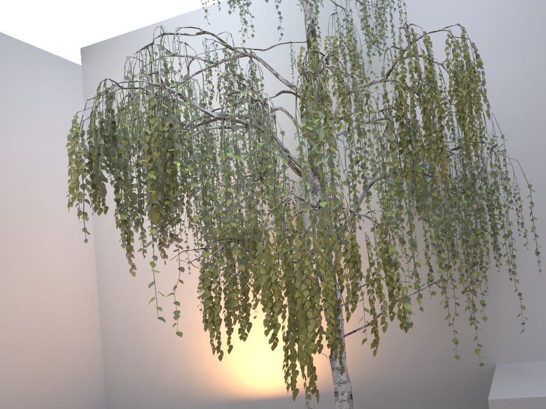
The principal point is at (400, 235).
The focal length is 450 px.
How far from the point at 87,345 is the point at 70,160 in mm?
2551

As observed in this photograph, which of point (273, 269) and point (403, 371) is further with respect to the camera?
point (403, 371)

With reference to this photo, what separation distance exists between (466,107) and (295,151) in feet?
6.01

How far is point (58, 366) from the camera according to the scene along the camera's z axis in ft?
11.1

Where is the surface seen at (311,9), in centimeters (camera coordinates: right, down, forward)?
(-49, -120, 239)

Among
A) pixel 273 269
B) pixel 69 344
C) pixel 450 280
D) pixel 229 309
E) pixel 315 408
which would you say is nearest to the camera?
pixel 273 269

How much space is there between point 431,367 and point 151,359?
2.29 metres

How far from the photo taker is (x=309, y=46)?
262cm

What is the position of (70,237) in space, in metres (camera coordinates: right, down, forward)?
(-2.64, 0.02, 3.61)

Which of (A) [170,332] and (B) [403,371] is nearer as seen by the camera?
(B) [403,371]

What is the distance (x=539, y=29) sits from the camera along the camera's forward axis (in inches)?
113

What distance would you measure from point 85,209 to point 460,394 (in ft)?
11.2

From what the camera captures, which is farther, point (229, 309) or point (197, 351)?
point (197, 351)

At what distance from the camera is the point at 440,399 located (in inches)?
117

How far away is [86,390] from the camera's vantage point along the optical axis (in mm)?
3567

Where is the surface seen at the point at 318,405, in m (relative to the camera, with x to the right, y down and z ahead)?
(-0.55, 1.22, 3.20)

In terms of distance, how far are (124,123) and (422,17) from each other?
200cm

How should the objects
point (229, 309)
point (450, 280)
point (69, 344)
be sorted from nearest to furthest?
1. point (229, 309)
2. point (450, 280)
3. point (69, 344)

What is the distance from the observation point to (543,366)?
268cm

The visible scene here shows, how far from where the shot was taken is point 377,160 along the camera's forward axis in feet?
10.3

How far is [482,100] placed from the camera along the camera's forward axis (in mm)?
2961

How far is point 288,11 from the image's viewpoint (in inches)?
133

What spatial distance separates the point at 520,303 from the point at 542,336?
24 cm
